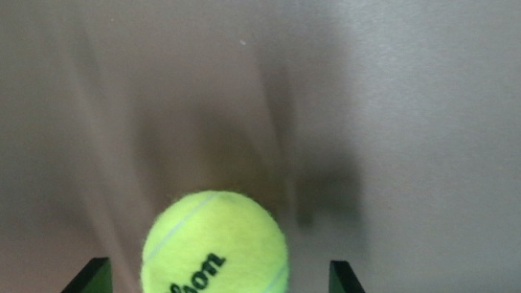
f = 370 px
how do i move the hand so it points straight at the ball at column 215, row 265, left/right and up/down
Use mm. left: 2 / up: 13
